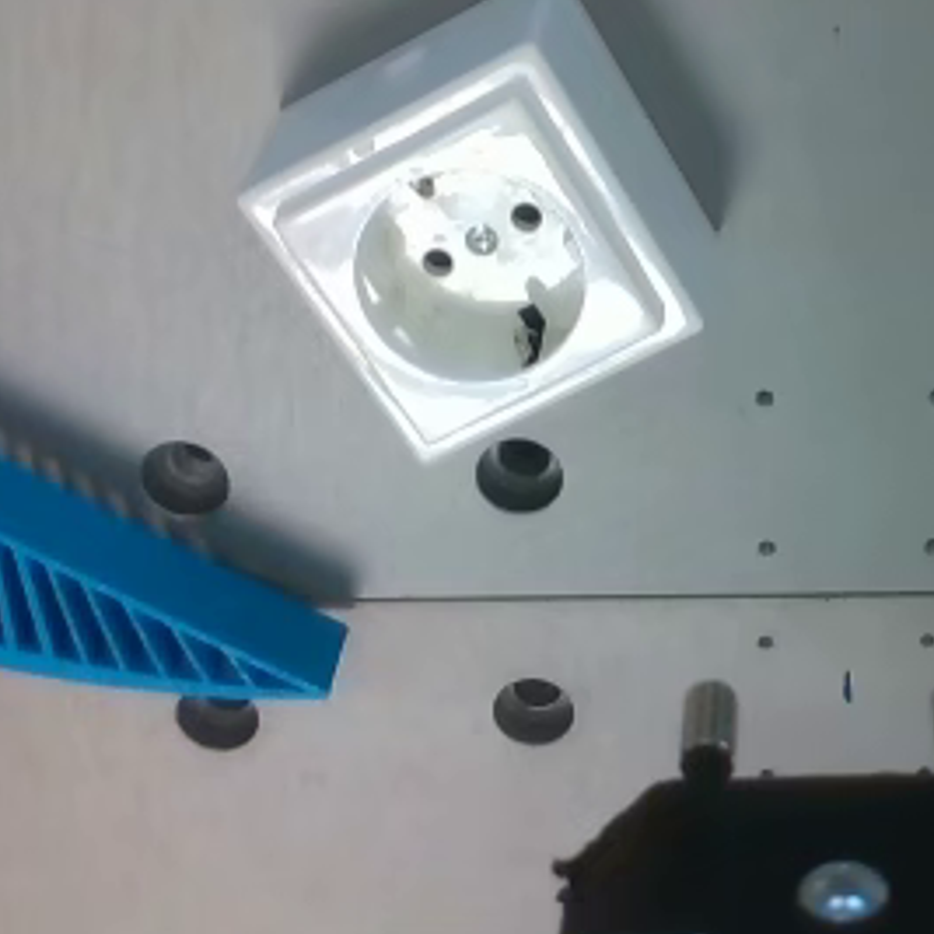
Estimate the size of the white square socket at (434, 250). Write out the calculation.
Physical span ≈ 7.1 cm
Edge pixels: (315, 314), (654, 133)
Span in pixels = √((654 − 315)² + (314 − 133)²) = 384 px
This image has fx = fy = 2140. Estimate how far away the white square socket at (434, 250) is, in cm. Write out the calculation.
Distance from the camera = focal length × physical span ÷ span in pixels = 2140 × 7.1 ÷ 384 = 39.6 cm
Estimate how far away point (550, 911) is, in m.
0.506
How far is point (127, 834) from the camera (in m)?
0.496
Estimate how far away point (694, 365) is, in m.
0.439
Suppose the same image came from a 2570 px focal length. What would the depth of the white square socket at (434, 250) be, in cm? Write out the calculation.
Distance from the camera = focal length × physical span ÷ span in pixels = 2570 × 7.1 ÷ 384 = 47.5 cm
